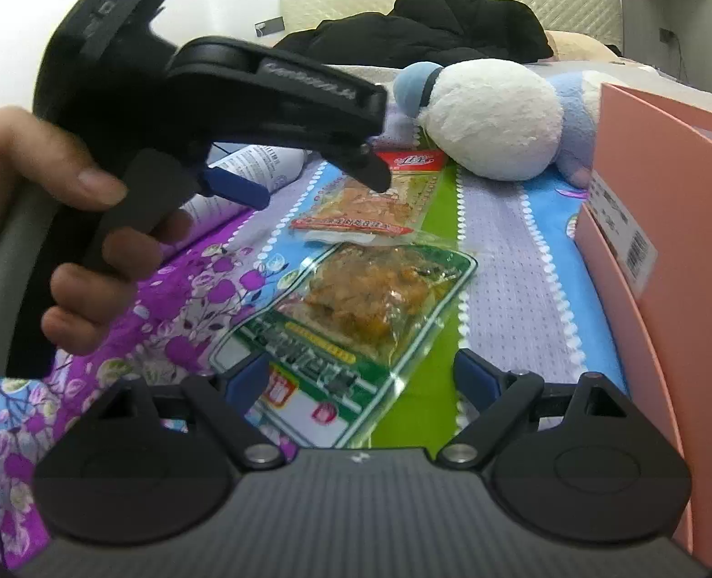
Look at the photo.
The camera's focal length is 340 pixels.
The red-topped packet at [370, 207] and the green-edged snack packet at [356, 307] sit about 11.1 cm from each other.
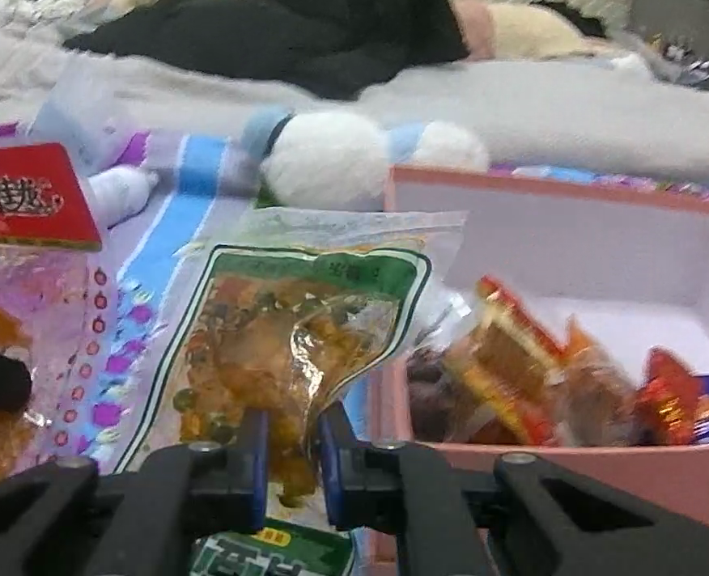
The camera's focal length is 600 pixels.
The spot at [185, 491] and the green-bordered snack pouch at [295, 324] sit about 8.2 cm from each other.
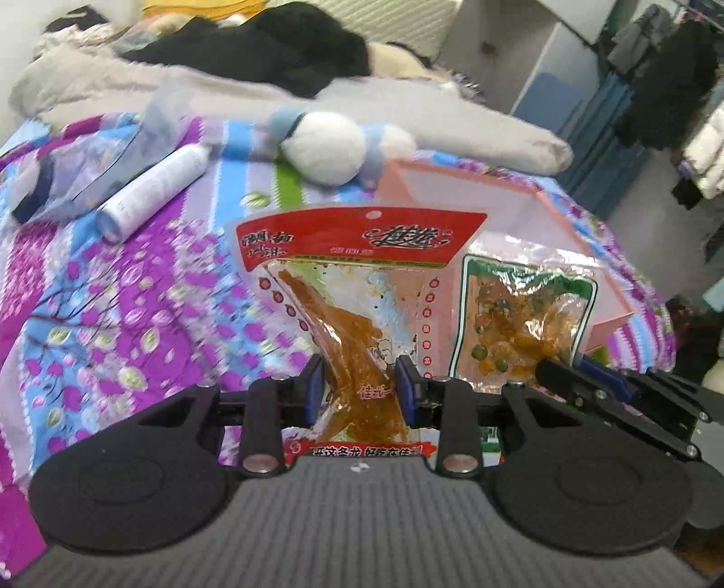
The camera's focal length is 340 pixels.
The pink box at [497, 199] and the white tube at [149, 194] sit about 56.1 cm from each other.
